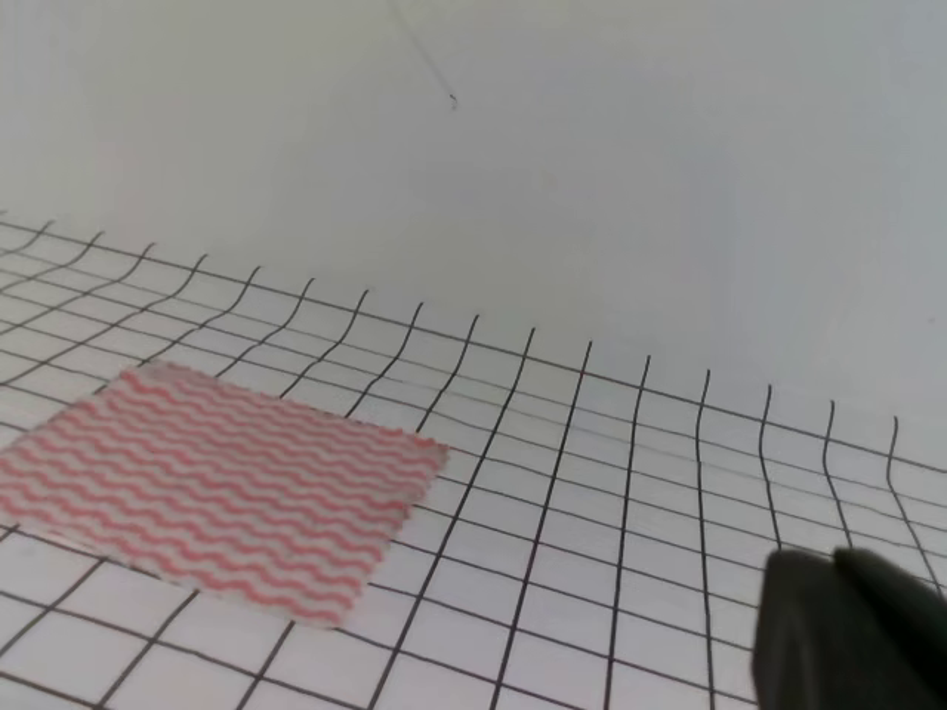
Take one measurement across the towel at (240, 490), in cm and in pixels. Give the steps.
Real size ≈ 21.8 cm
Opposite edges: (37, 427), (393, 538)
Apparent size = √((393 - 37)² + (538 - 427)²) = 373 px
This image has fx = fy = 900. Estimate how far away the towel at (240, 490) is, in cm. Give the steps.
Depth = focal length × real size / apparent size = 900 × 21.8 / 373 = 52.6 cm
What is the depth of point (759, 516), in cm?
59.7
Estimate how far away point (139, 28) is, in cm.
70.9
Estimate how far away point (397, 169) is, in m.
0.724
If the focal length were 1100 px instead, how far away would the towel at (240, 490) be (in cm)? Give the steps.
Depth = focal length × real size / apparent size = 1100 × 21.8 / 373 = 64.3 cm
